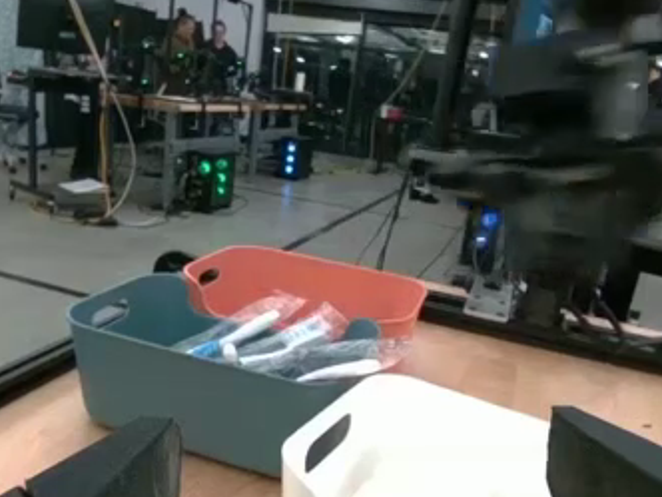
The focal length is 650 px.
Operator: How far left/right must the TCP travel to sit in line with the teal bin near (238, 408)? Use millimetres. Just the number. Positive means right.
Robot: -50
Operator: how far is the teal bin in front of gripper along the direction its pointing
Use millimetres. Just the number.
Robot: 252
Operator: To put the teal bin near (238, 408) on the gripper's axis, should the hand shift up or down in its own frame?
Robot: down
